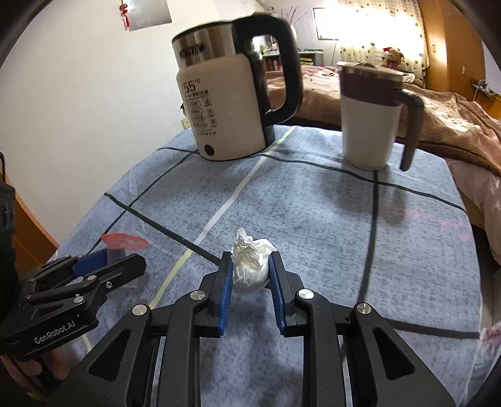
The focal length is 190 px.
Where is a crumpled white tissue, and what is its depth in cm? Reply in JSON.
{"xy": [247, 247], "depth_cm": 11.4}
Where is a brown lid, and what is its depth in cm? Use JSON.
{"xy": [369, 86], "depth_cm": 14.4}
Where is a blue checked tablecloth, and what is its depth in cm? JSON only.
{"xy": [313, 213], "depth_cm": 18.1}
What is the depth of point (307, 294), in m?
0.08
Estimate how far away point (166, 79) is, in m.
1.07
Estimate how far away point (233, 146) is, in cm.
27.9
